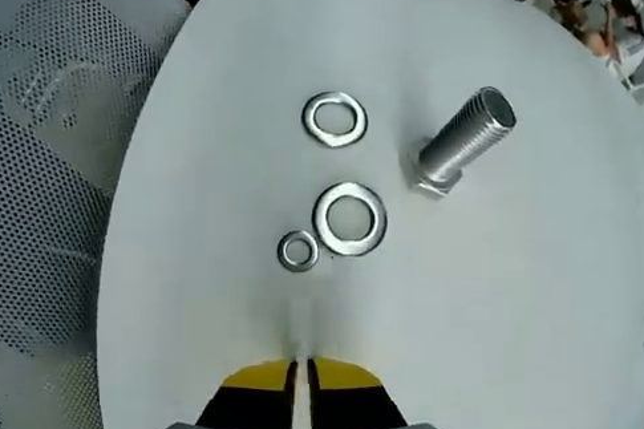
Direction in the image for moving the threaded stud at pixel 462,145 to the small washer at pixel 296,250? Pick up or down.
(A) up (B) down
Answer: (B)
With the threaded stud at pixel 462,145 as the reference, is the small washer at pixel 296,250 to its left or right in the image?
(A) right (B) left
Answer: (B)
width of the small washer at pixel 296,250 more than 3cm?
(A) No (B) Yes
Answer: (A)
